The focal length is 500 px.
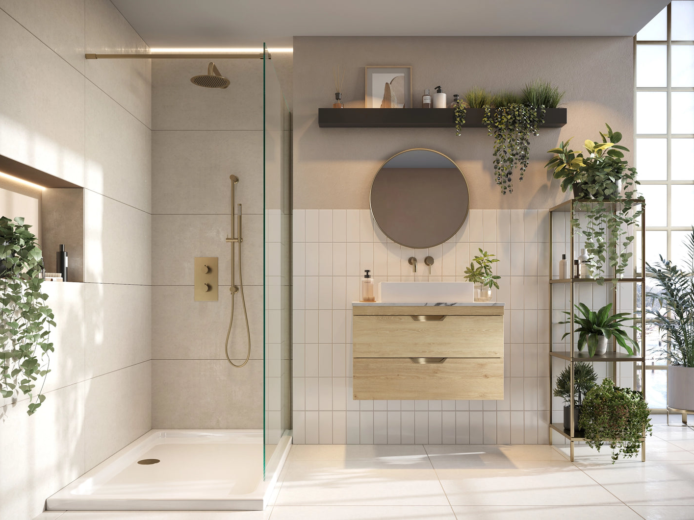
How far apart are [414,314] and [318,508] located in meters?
1.12

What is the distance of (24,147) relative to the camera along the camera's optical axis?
214 centimetres

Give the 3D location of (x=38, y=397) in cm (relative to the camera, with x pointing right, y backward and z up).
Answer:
(-132, -217, -59)

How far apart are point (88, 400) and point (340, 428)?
1519 millimetres

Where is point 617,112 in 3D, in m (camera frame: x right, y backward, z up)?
(1.81, -3.34, 0.98)

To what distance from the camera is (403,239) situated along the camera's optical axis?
10.9 feet

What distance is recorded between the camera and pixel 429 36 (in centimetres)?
336

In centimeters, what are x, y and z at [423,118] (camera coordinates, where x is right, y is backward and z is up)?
(49, -324, 91)

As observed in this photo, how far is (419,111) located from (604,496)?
7.83 ft

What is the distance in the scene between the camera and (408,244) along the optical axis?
10.8ft

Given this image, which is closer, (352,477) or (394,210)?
(352,477)

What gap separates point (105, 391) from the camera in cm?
277

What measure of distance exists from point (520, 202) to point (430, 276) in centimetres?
78

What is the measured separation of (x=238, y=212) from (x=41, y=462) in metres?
1.61

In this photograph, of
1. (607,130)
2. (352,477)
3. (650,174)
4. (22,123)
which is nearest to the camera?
(22,123)

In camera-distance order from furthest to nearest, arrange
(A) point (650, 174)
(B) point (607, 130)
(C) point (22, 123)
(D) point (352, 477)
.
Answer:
1. (A) point (650, 174)
2. (B) point (607, 130)
3. (D) point (352, 477)
4. (C) point (22, 123)

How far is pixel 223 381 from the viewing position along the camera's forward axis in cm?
314

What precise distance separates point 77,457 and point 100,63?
2.06m

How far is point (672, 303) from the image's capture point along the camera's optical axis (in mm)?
3560

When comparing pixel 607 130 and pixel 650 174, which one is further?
pixel 650 174

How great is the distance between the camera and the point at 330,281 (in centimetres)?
334

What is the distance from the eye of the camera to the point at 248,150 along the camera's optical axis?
306cm

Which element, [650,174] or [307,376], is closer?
[307,376]
